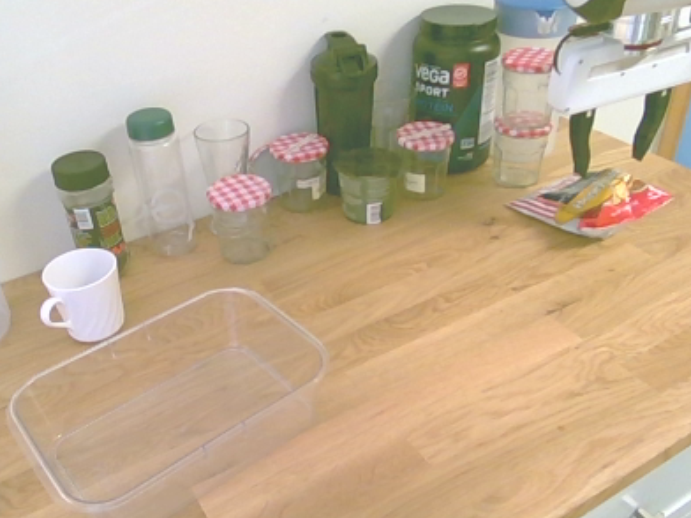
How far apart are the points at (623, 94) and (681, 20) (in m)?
0.094
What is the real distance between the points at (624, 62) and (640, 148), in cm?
14.3
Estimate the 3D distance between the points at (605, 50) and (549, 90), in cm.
7.0
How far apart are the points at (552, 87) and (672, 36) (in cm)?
13.9
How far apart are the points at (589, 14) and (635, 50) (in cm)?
15.3
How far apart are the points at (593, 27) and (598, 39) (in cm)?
1.7
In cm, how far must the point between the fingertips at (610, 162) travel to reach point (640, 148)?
4.2
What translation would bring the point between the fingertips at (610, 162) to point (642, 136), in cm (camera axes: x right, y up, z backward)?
3.5, 3.1, 1.1
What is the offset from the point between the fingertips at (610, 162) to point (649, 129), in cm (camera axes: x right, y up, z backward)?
3.6, 3.7, 2.6
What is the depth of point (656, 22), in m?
0.750
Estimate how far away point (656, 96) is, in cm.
84.8
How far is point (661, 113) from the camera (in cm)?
86.6
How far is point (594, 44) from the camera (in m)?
0.775
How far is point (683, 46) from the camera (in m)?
0.813
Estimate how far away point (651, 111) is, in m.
0.864
